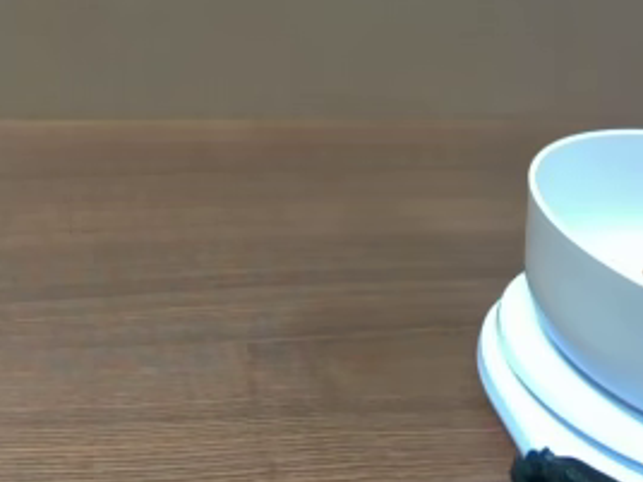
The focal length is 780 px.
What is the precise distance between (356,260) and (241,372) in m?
0.123

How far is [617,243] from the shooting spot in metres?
0.405

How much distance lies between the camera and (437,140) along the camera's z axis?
2.065 feet

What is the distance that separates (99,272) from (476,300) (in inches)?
8.13

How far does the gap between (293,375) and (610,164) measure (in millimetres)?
179

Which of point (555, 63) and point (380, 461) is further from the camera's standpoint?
point (555, 63)

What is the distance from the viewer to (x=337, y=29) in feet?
1.993

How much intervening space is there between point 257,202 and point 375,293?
11.2 cm

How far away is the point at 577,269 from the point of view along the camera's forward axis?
12.06 inches

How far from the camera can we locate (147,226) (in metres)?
0.468

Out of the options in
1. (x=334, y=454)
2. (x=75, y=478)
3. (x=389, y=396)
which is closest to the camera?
(x=75, y=478)

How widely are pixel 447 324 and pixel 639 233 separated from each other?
3.95 inches

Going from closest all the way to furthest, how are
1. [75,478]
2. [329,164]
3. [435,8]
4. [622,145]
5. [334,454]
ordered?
1. [75,478]
2. [334,454]
3. [622,145]
4. [329,164]
5. [435,8]

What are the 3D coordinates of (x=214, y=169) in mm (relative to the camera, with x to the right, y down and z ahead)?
(-76, -50, 541)

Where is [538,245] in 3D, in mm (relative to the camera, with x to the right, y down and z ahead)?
(83, 2, 329)

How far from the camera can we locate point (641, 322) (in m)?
0.291

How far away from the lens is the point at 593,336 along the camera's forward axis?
0.311m

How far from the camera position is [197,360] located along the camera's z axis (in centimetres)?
37.0

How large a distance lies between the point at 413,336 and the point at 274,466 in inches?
4.64

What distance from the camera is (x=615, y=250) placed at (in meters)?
0.404

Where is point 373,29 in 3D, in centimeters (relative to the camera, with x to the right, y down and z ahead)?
(3.8, -16.4, 61.5)

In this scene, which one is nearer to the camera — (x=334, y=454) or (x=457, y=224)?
(x=334, y=454)

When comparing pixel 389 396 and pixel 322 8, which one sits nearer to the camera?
pixel 389 396
